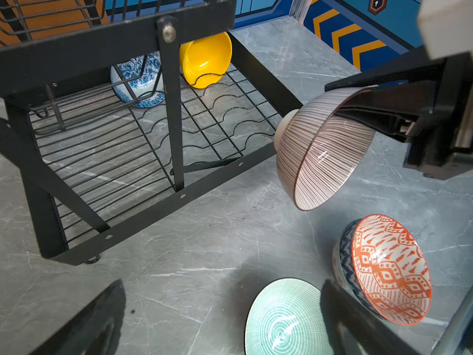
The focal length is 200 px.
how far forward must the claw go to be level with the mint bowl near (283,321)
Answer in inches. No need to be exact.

The mint bowl near (283,321) is 3 inches ahead.

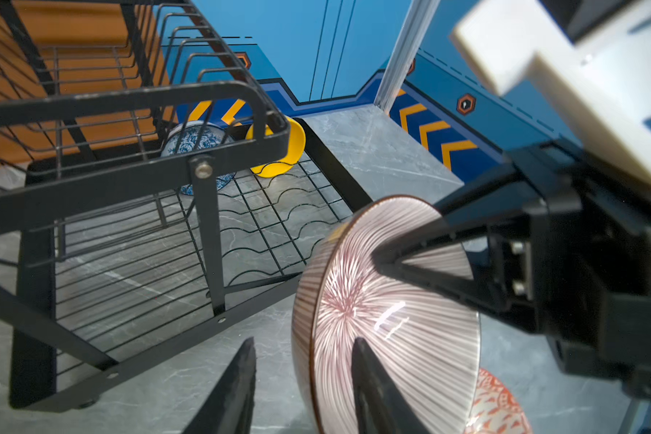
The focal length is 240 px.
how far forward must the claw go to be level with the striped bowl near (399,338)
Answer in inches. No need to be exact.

The striped bowl near (399,338) is 2 inches ahead.

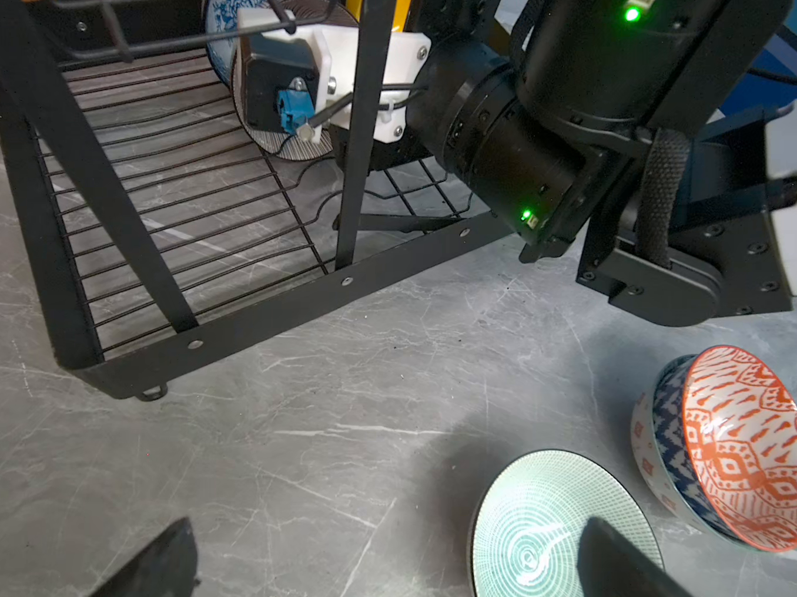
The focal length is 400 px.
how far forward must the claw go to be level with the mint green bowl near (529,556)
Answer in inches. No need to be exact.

The mint green bowl near (529,556) is 4 inches ahead.

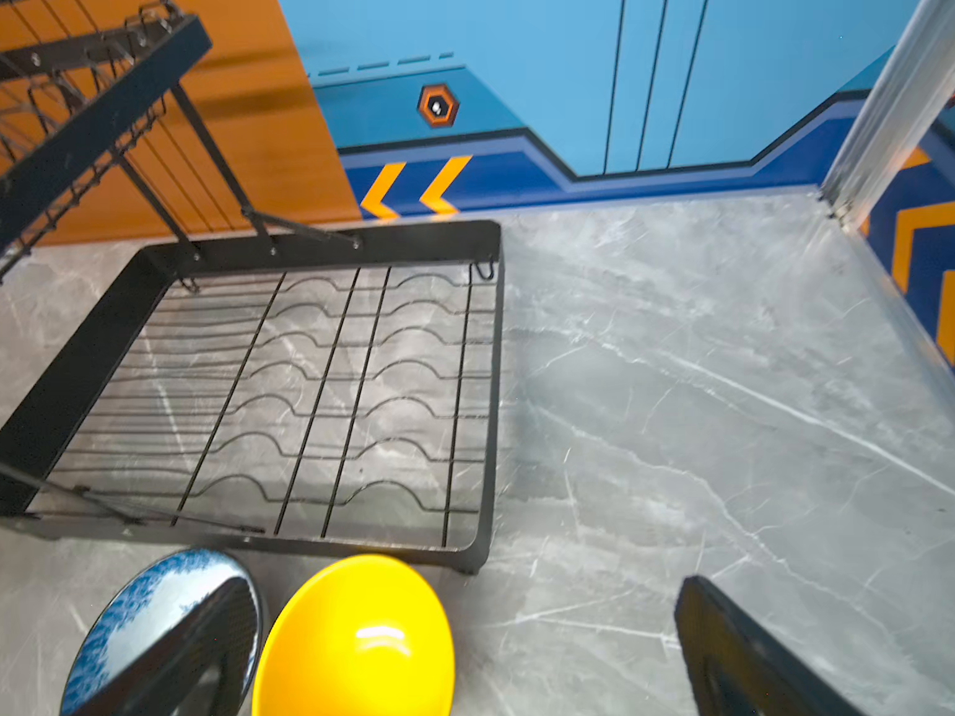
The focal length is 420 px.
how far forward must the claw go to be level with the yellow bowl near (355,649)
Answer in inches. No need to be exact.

The yellow bowl near (355,649) is 4 inches ahead.

